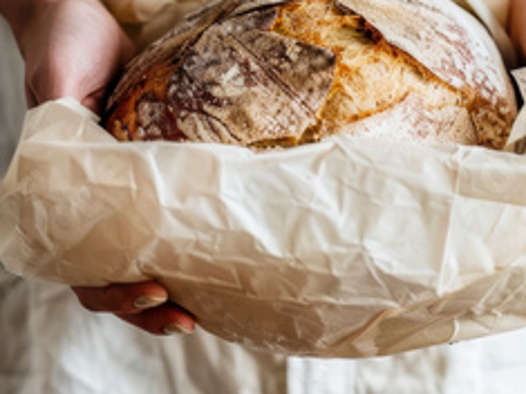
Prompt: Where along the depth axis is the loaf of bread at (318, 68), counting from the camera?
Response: Roughly 37.6 inches.

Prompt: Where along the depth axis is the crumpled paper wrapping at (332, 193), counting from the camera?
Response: Roughly 34.8 inches.

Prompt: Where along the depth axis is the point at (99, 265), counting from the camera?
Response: Roughly 35.9 inches.

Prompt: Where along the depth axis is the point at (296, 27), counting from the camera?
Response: Roughly 38.6 inches.

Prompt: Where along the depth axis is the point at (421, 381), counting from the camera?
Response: Roughly 44.1 inches.

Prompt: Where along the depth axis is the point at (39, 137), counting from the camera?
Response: Roughly 36.2 inches.

